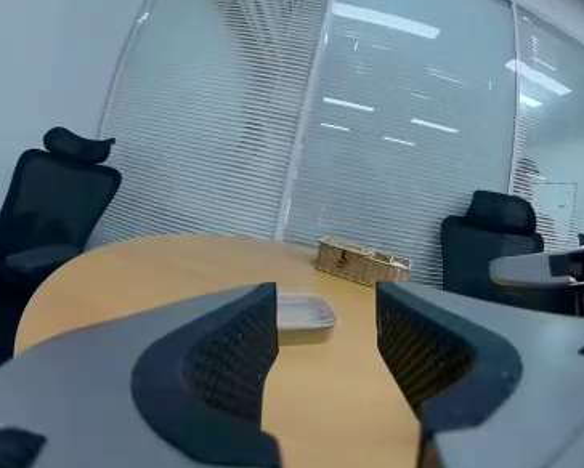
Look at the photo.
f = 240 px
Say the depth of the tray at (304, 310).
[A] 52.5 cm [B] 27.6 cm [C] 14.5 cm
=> [A] 52.5 cm
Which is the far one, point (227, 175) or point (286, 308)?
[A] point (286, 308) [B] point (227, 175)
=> [B] point (227, 175)
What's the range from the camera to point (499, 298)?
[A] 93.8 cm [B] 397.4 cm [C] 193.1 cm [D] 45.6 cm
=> [A] 93.8 cm
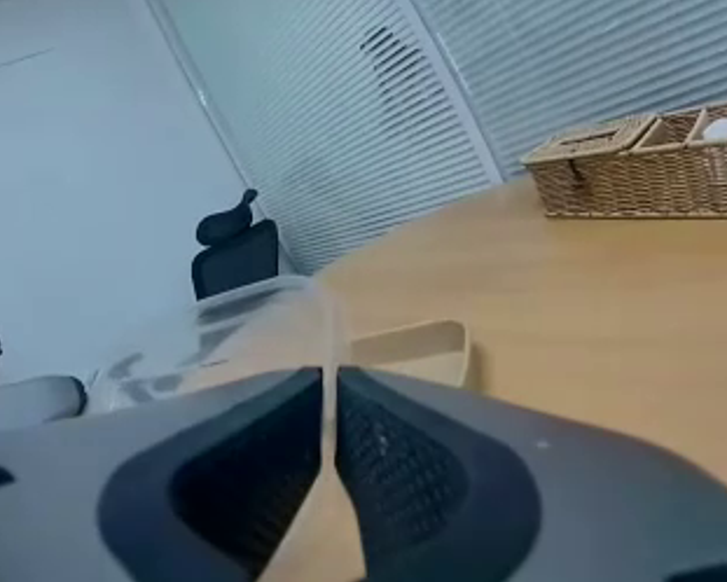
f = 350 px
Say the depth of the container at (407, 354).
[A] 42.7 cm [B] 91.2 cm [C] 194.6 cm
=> [A] 42.7 cm
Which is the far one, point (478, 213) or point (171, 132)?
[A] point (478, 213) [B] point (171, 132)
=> [B] point (171, 132)
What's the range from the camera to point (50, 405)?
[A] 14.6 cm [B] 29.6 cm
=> [A] 14.6 cm
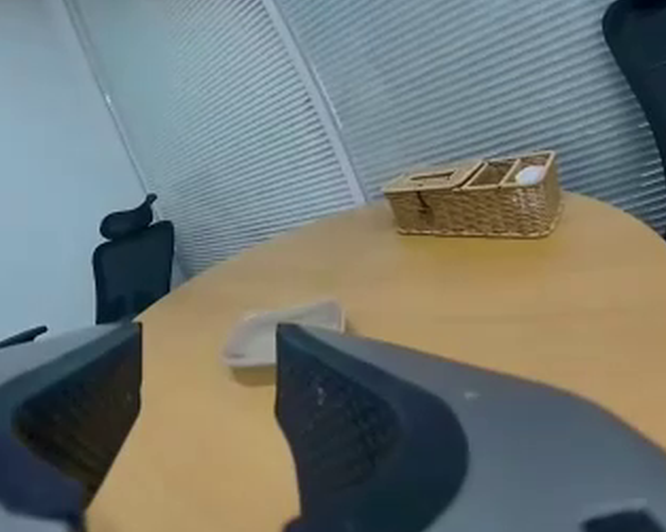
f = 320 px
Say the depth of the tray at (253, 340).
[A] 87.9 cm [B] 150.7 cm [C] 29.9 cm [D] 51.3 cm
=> [D] 51.3 cm
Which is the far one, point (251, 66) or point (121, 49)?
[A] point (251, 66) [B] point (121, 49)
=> [B] point (121, 49)
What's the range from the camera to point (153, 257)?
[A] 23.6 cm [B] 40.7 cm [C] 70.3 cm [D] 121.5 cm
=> [D] 121.5 cm
